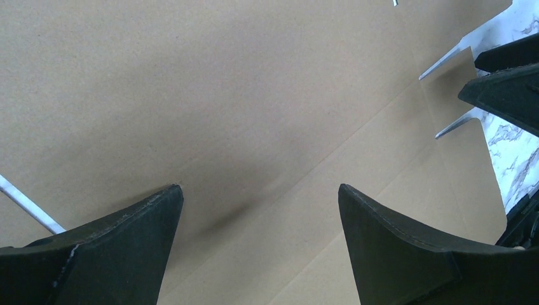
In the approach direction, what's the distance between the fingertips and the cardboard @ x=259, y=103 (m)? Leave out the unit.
0.050
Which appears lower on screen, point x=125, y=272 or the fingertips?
Point x=125, y=272.
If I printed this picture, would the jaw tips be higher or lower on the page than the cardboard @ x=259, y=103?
Lower.
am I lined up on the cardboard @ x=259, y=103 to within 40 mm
Yes.
